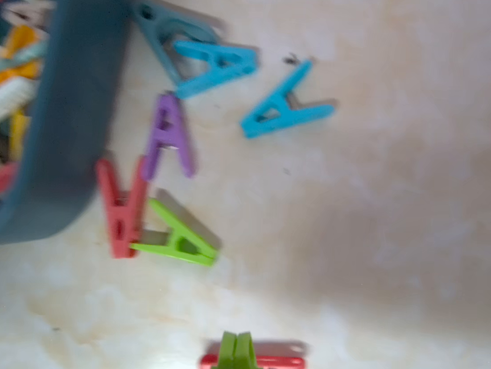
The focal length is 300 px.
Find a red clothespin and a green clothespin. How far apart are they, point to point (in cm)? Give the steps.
Red clothespin: pixel (122, 211), depth ≈ 17.0 cm
Green clothespin: pixel (184, 239), depth ≈ 17.2 cm
Difference across the image ≈ 3.8 cm
Depth difference = 17.2 - 17.0 = 0.2 cm
Distance = √(difference across the image² + depth difference²) = √(3.8² + 0.2²) = 3.8 cm
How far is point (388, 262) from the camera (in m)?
0.16
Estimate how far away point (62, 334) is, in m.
0.18
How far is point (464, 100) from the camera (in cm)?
15.7
